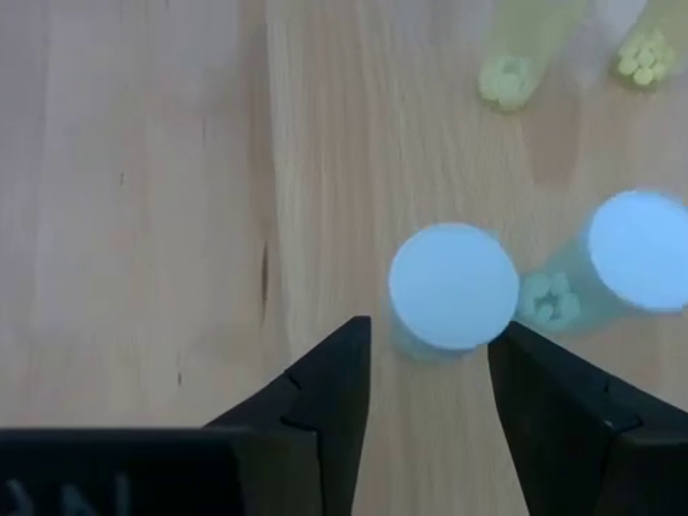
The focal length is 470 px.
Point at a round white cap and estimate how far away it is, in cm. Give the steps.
Pixel: (452, 278)
Edges: (389, 287), (518, 287)
Apparent size = 518 - 389 = 129 px
Physical size: about 2.6 cm
Depth = focal length * physical size / apparent size = 470 * 2.6 / 129 = 9.5 cm
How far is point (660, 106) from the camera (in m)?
0.178
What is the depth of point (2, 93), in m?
0.224
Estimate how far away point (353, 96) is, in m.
0.177
